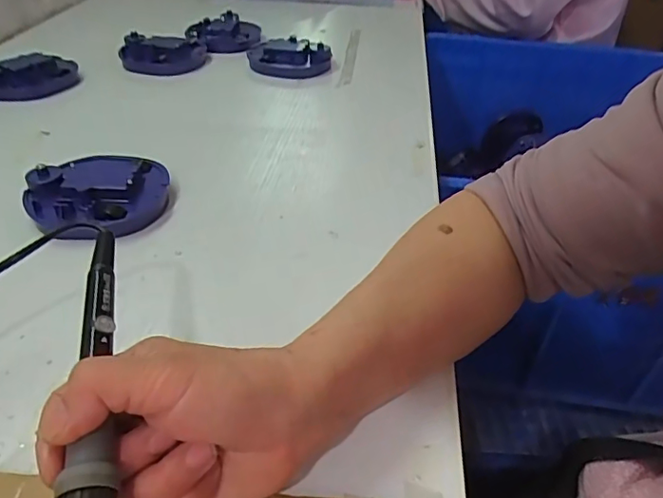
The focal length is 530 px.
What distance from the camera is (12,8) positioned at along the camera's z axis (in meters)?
0.740

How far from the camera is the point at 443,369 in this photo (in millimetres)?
313

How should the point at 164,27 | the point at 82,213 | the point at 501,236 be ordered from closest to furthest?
the point at 501,236 → the point at 82,213 → the point at 164,27

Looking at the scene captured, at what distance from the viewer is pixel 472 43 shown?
102.5cm

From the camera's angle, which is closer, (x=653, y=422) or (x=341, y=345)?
(x=341, y=345)

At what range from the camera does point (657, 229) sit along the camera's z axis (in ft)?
0.918

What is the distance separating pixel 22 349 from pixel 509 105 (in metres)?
0.925

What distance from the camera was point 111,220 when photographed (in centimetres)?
40.8

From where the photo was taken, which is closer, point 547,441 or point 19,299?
point 19,299

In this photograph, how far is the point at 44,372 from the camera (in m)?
0.314

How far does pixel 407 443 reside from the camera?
0.282 m

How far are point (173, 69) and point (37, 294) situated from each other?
1.454 ft

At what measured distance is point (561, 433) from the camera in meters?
0.717

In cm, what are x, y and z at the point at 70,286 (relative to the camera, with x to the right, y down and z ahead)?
(-17.6, 2.5, 35.9)

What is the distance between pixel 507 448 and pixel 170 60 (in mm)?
679

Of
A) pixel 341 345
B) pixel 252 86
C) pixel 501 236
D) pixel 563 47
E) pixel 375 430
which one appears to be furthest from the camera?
pixel 563 47

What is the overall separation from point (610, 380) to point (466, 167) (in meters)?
0.483

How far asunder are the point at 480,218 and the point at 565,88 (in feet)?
2.873

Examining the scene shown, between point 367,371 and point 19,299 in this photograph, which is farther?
point 19,299

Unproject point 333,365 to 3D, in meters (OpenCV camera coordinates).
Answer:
(0.001, 0.054, 0.246)

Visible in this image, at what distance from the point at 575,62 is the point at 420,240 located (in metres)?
0.928

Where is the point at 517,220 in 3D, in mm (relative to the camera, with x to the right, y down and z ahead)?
(116, -18, 332)

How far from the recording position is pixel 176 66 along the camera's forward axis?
0.705 meters
